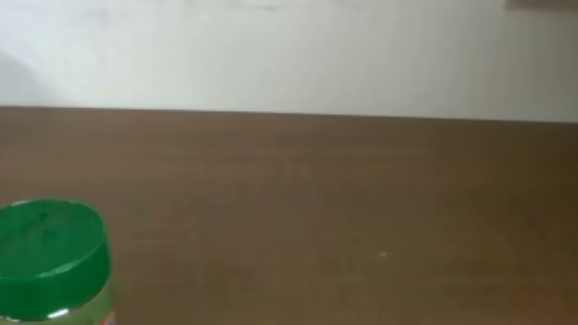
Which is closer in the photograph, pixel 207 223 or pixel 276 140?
pixel 207 223

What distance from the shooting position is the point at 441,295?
387 millimetres

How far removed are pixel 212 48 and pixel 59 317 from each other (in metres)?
0.397

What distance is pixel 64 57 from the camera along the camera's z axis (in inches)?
23.03

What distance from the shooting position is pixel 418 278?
1.322 feet

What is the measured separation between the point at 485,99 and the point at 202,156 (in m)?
0.346

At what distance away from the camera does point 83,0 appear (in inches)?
22.18

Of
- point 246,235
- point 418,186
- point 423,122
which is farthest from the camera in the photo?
point 423,122

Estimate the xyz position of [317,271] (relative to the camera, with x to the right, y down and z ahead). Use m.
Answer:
(0.019, 0.076, 0.398)

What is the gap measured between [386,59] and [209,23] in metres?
0.196

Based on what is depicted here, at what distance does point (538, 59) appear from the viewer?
2.173 ft

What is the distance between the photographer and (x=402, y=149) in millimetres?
595

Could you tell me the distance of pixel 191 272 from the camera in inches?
15.04

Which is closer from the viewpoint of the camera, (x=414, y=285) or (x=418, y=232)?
(x=414, y=285)

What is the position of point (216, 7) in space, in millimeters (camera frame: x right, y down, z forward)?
(-74, -157, 585)

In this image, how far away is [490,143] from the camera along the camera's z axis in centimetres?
62.7

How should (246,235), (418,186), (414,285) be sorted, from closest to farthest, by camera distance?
(414,285)
(246,235)
(418,186)

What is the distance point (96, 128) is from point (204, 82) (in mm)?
124

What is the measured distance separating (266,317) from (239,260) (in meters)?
0.058

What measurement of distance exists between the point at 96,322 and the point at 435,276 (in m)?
0.239

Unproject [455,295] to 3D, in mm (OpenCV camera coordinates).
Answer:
(112, 90, 389)

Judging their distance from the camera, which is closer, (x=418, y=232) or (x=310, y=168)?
(x=418, y=232)

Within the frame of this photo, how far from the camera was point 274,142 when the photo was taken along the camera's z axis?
0.579 metres
